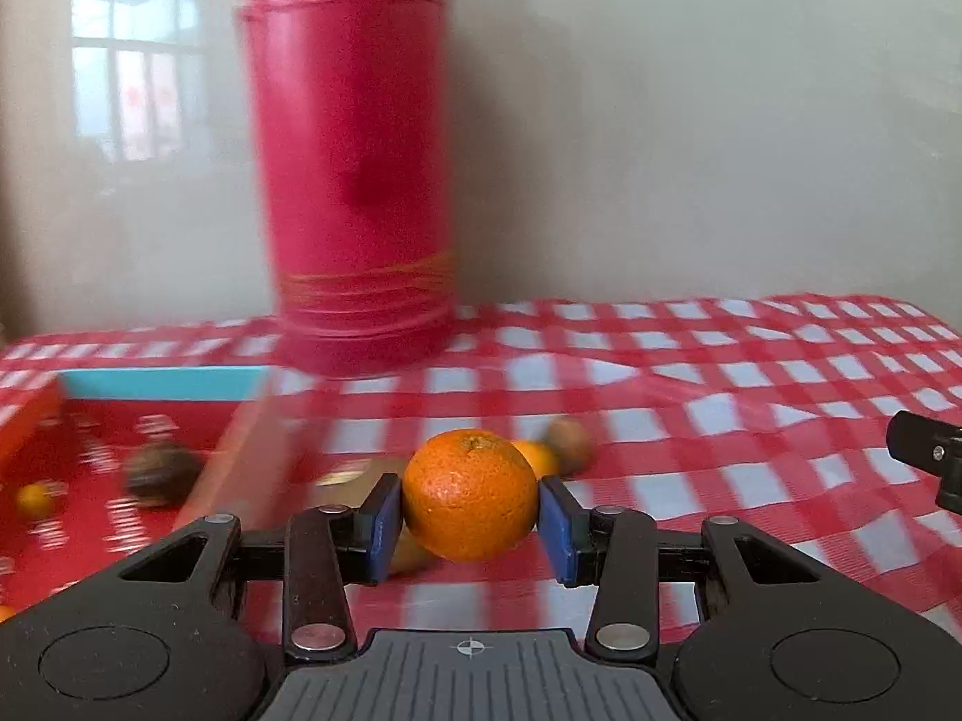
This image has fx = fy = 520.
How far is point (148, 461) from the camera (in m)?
0.232
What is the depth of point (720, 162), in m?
0.441
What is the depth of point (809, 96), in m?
0.403
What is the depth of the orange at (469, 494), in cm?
13.5
